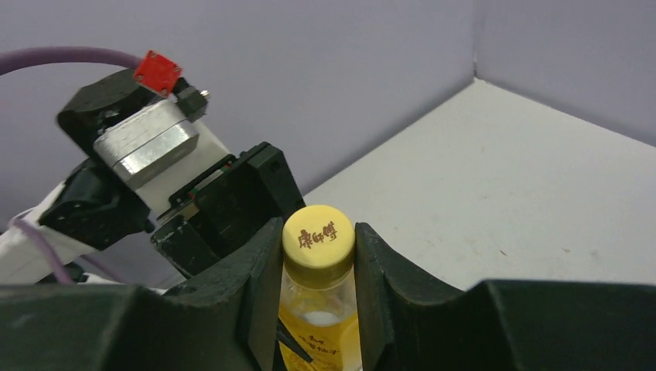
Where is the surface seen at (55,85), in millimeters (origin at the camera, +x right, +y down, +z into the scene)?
(-400, -148, 491)

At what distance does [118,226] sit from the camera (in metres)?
0.285

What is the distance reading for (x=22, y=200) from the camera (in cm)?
54.9

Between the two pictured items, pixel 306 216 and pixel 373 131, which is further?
pixel 373 131

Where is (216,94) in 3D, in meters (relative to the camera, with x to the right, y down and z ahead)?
(-0.196, -0.163, 0.604)

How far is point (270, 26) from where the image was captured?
0.586m

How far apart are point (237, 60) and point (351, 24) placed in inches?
9.36

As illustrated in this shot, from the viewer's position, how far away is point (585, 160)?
63.2 centimetres

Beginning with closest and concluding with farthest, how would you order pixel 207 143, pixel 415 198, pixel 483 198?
1. pixel 207 143
2. pixel 483 198
3. pixel 415 198

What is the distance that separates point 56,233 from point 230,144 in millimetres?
394

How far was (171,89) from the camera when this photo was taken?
17.8cm

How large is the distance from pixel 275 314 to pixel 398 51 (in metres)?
0.732

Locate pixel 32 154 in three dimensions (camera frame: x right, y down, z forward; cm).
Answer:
(-46.0, -4.9, 52.1)

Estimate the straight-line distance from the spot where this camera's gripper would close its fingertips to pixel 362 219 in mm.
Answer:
574

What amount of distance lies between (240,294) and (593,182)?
0.727 metres

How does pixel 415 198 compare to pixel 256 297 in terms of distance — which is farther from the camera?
pixel 415 198

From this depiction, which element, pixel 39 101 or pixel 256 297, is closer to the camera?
pixel 256 297

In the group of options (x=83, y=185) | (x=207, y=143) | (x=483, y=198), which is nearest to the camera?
(x=207, y=143)

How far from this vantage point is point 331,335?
0.163m

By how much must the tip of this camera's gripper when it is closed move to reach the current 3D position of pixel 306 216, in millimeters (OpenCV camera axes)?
(-4, -6, -15)

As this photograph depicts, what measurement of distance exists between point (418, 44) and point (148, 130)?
28.73 inches

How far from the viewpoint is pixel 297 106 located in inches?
27.37

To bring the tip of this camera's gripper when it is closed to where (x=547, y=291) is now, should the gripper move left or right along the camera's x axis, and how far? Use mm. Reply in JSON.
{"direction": "right", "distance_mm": 26}

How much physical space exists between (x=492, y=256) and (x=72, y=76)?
2.377ft

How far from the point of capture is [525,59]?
0.742 m

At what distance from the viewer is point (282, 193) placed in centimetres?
22.2

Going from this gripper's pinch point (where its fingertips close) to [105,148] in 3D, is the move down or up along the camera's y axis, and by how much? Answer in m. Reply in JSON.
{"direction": "up", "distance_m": 0.035}
